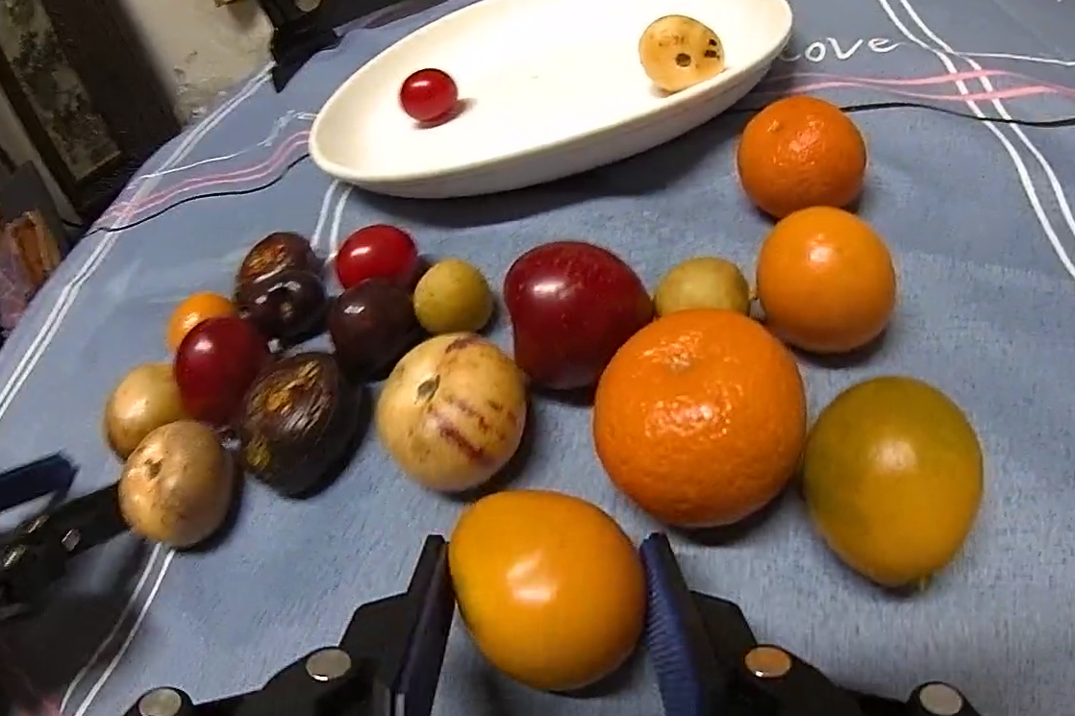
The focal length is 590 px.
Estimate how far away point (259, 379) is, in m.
0.171
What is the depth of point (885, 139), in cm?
18.7
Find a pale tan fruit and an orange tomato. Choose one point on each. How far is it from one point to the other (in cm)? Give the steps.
Pale tan fruit: at (454, 402), depth ≈ 13.6 cm
Orange tomato: at (545, 571), depth ≈ 9.7 cm
Gap in the image plane ≈ 3.6 cm
Depth gap = 13.6 − 9.7 = 3.9 cm
Total distance = √(gap in the image plane² + depth gap²) = √(3.6² + 3.9²) = 5.3 cm
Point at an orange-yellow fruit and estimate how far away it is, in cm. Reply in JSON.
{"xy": [700, 402], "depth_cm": 10.7}
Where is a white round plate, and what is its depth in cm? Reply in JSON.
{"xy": [556, 93], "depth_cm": 27.4}
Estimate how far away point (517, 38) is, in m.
0.332
